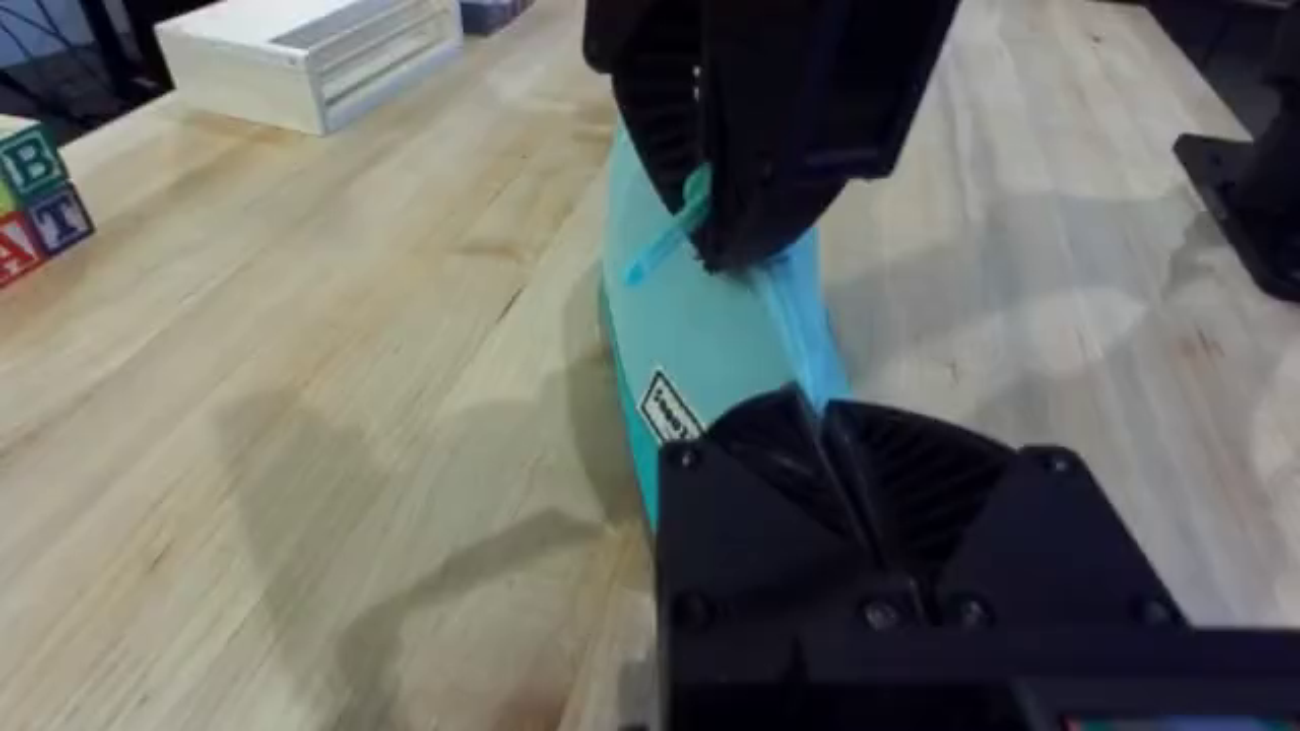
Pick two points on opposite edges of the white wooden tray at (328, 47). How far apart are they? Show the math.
True size ≈ 19.3 cm
Edge pixels: (169, 68), (433, 68)
Size in the image = 433 - 169 = 264 px
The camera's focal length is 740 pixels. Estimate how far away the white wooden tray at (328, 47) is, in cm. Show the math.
Distance = focal length × true size / size in the image = 740 × 19.3 / 264 = 54.1 cm
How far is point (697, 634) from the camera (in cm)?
10.4
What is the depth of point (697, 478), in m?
0.138
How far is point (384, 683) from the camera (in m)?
0.219
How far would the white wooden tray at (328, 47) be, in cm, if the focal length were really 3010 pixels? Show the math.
Distance = focal length × true size / size in the image = 3010 × 19.3 / 264 = 220.0 cm
